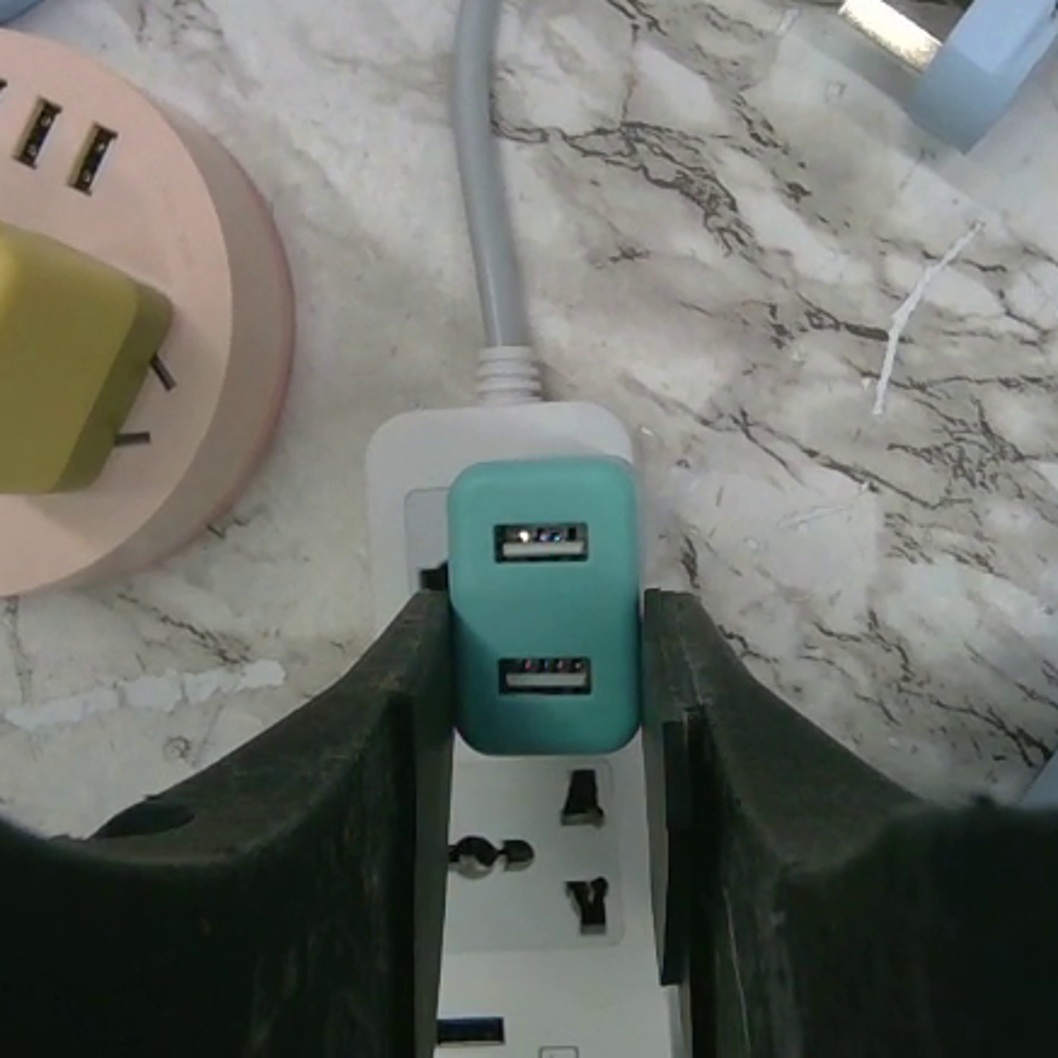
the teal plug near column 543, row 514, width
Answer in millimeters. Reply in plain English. From the image, the width of the teal plug near column 543, row 514 is estimated at 24 millimeters.
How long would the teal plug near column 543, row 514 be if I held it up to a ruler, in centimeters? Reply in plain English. The estimate for the length of the teal plug near column 543, row 514 is 3.9 centimeters.
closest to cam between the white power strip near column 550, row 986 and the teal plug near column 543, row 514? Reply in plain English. The white power strip near column 550, row 986 and the teal plug near column 543, row 514 differ in depth, and the closer of them is the teal plug.
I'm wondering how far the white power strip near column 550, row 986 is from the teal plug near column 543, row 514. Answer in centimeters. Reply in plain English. The distance from the teal plug near column 543, row 514 to the white power strip near column 550, row 986 is 9.8 centimeters.
